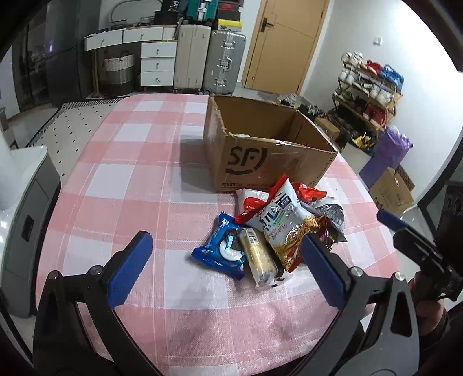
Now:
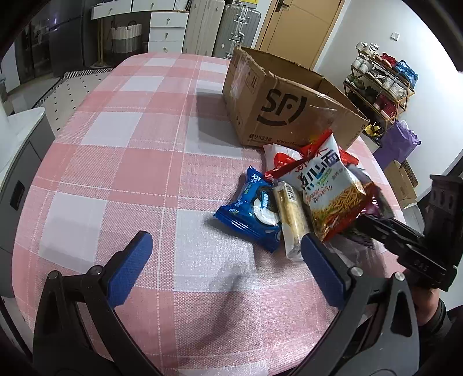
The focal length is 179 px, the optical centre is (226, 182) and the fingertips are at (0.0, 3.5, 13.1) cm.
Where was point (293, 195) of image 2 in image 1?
[254, 236]
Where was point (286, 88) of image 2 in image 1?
[246, 144]
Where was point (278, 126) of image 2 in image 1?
[246, 174]
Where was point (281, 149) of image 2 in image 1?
[251, 193]
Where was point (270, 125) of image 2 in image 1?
[238, 174]
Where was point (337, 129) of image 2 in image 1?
[304, 166]
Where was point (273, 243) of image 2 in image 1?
[239, 274]
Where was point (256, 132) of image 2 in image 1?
[227, 180]
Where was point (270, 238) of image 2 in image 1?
[235, 270]
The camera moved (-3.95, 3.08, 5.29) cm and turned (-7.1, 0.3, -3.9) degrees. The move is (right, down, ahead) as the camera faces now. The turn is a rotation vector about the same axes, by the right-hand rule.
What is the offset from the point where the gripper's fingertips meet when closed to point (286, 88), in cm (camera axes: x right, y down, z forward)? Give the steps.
In image 1: (246, 144)
Lens distortion: too large to triangulate
Estimated depth ≈ 18.4 cm
Right of the camera ≈ 7.2 cm
Down from the camera ≈ -11.2 cm
Offset = (right, down, depth) - fingertips = (7.2, -11.2, 18.4) - (0.0, 3.5, 13.1) = (7.2, -14.7, 5.3) cm
Between the fingers? no
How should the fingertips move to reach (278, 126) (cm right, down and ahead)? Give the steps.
In image 1: (246, 174)
Lens distortion: too large to triangulate
Estimated depth ≈ 23.1 cm
Right of the camera ≈ 7.2 cm
Down from the camera ≈ -7.7 cm
Offset = (right, down, depth) - fingertips = (7.2, -7.7, 23.1) - (0.0, 3.5, 13.1) = (7.2, -11.2, 10.0) cm
Between the fingers? no
